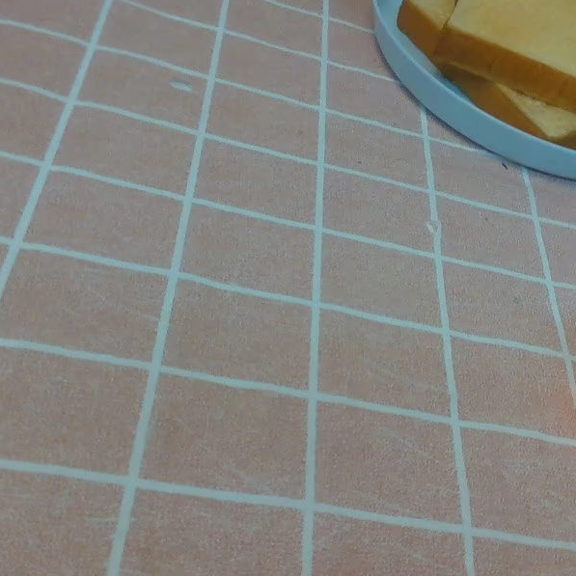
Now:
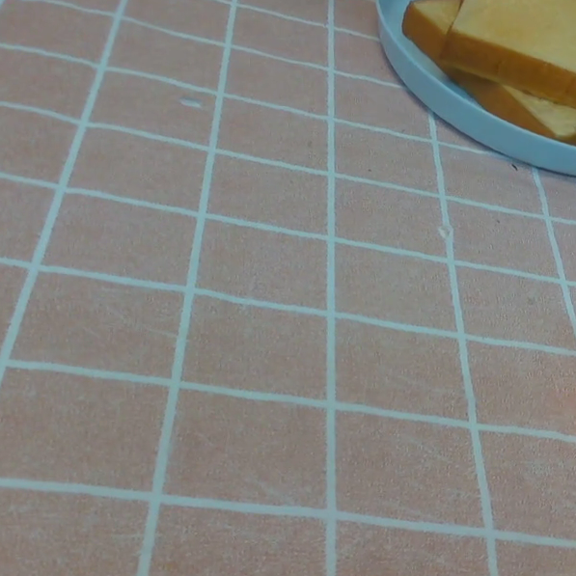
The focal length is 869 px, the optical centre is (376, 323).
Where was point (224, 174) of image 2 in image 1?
[212, 159]
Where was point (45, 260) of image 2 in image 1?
[27, 238]
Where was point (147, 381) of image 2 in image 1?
[126, 364]
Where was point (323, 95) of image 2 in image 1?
[316, 84]
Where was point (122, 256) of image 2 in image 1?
[105, 236]
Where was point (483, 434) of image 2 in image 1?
[465, 431]
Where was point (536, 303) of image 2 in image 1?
[521, 302]
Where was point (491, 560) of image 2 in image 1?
[468, 556]
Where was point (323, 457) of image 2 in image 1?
[303, 448]
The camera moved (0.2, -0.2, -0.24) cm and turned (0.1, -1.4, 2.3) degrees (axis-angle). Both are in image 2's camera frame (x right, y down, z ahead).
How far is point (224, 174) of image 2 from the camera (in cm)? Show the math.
Match in image 1: (212, 159)
Lens distortion: small
Without the rotation = (212, 159) rotated by (-0.1, 1.4, -2.3) degrees = (228, 168)
Parallax in y = 168 - 174 = -6 px, too small to triangulate
Depth by eye ≈ 36.4 cm
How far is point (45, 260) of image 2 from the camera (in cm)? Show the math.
Match in image 1: (27, 238)
Lens distortion: small
Without the rotation = (27, 238) rotated by (-0.1, 1.4, -2.3) degrees = (48, 254)
Parallax in y = 254 - 260 = -6 px, too small to triangulate
Depth by eye ≈ 29.4 cm
